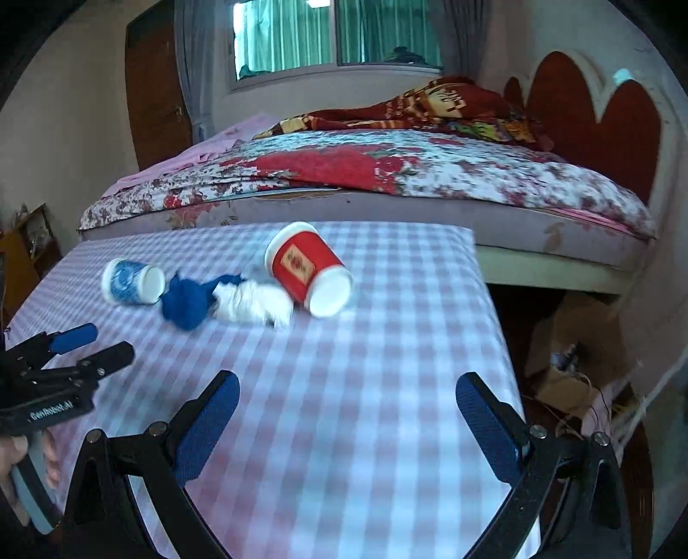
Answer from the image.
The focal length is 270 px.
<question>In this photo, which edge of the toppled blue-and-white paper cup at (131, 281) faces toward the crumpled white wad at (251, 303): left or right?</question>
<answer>right</answer>
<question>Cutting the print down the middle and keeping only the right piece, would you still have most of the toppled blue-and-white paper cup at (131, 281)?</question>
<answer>no</answer>
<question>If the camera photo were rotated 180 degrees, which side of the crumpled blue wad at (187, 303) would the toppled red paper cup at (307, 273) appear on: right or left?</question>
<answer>left</answer>
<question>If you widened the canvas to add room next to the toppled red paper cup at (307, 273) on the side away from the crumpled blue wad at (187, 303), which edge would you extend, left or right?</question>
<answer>right</answer>
